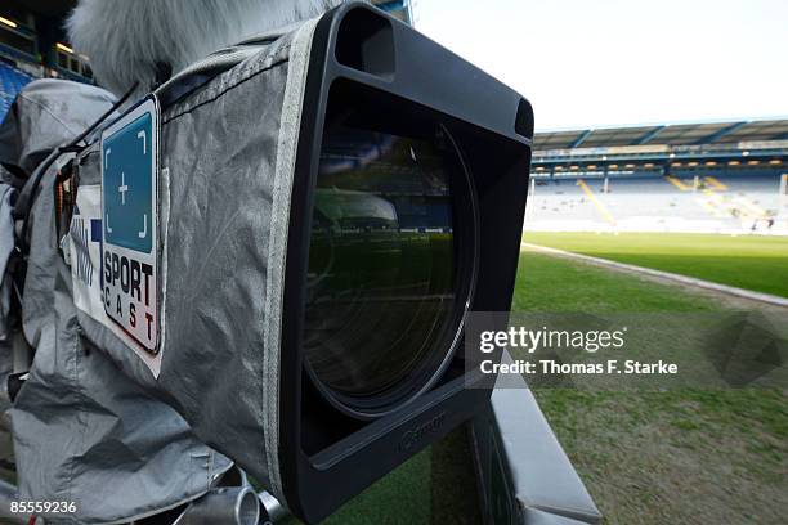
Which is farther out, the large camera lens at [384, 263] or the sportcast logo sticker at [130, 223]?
The large camera lens
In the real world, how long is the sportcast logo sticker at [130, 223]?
160 mm
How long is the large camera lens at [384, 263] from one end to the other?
218 mm
